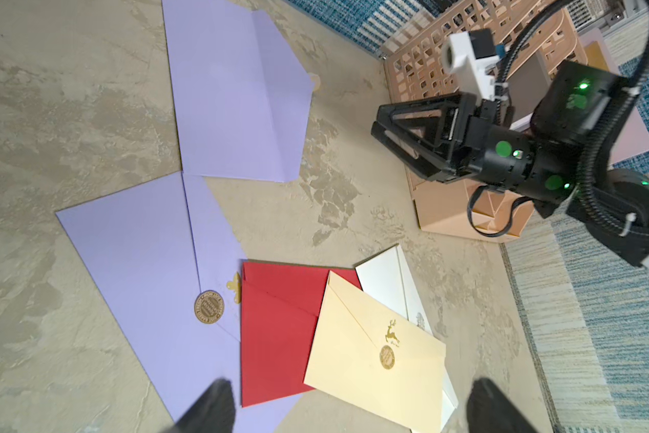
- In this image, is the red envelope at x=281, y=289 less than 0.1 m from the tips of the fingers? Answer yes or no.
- no
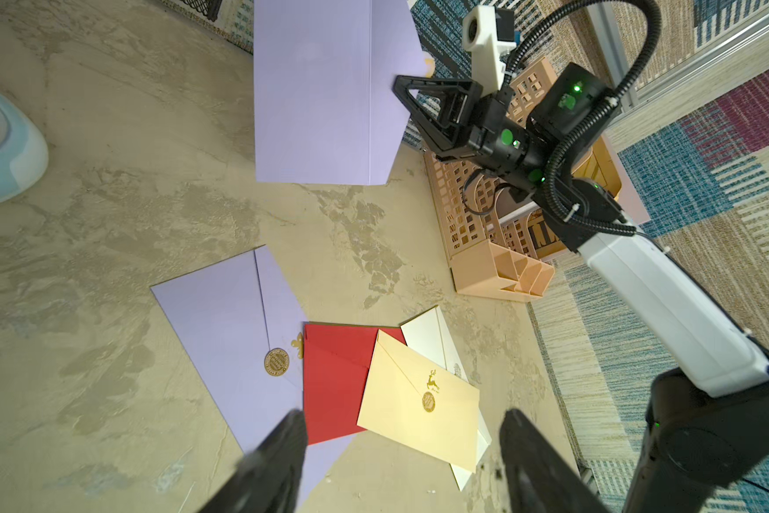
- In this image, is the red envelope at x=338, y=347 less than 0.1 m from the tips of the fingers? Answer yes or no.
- no
